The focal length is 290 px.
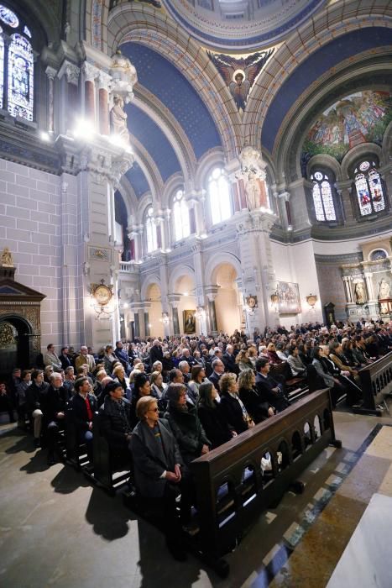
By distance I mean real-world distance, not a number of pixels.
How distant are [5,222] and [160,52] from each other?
12.1 meters

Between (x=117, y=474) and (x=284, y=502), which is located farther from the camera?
(x=117, y=474)

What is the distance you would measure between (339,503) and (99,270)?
25.2ft

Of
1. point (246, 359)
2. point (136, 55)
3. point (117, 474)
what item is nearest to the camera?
point (117, 474)

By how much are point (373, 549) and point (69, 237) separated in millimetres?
8824

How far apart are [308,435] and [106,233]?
751 cm

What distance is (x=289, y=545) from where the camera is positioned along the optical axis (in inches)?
82.7

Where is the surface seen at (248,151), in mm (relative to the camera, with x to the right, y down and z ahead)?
(2822, -7593, 15531)

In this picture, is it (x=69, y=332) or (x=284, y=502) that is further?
(x=69, y=332)

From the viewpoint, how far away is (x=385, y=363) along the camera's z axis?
5656 millimetres

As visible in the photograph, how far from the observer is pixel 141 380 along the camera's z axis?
333cm

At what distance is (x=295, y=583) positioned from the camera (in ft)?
5.87

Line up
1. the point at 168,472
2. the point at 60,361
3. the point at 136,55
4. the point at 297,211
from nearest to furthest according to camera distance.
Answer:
the point at 168,472 < the point at 60,361 < the point at 136,55 < the point at 297,211

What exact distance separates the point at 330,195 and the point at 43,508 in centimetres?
2280

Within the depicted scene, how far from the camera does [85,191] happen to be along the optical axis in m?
8.60

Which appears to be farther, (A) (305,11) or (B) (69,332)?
(A) (305,11)

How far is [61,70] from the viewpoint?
9.05 meters

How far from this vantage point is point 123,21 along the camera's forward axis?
11547mm

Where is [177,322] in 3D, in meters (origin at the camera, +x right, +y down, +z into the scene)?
(-1.20, 1.83, 18.91)

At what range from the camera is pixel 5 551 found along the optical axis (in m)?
2.21

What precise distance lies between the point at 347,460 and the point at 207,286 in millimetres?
14139

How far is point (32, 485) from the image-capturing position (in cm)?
327

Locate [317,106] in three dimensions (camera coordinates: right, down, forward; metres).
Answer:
(7.66, -11.80, 18.31)
